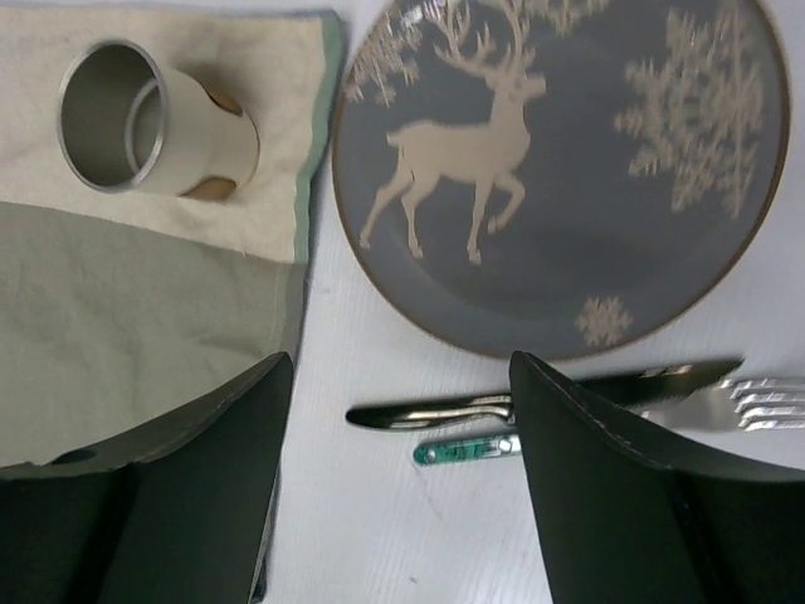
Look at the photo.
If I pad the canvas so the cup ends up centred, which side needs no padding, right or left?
Right.
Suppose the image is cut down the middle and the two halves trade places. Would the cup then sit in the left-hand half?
No.
